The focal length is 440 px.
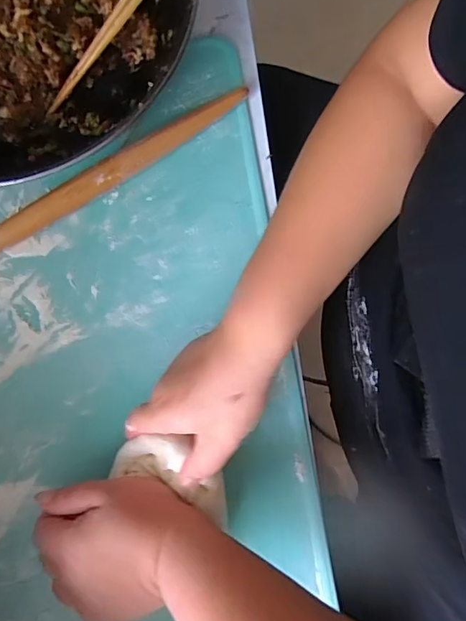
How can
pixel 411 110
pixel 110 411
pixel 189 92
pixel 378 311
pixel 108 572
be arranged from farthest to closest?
pixel 189 92, pixel 110 411, pixel 378 311, pixel 108 572, pixel 411 110

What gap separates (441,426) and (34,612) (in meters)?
0.335

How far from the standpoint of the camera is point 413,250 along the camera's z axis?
0.701 feet

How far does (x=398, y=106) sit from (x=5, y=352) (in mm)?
356

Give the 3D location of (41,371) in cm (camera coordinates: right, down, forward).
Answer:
(-16.1, 4.7, 37.3)

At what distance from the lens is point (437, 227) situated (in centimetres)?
19.7

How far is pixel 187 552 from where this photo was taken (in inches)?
11.18

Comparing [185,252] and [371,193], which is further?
[185,252]

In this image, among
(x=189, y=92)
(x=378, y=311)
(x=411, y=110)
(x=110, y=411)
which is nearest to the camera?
(x=411, y=110)

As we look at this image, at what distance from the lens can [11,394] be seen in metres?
0.370

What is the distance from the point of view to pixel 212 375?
279mm

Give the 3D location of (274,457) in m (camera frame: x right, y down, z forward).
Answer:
(0.033, 0.114, 0.368)

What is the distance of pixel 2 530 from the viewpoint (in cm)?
35.6

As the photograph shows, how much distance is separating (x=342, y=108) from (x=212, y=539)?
290 mm

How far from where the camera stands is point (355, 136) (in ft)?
0.898

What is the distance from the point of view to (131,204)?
0.393m

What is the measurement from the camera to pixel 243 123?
1.321 ft

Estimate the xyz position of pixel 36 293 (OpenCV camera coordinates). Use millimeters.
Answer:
(-172, -19, 381)

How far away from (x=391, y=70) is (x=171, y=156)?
20.7cm

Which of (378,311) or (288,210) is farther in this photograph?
(378,311)

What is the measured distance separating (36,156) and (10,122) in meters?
0.047

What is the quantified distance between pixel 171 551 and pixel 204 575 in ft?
0.087

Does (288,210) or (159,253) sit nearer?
(288,210)
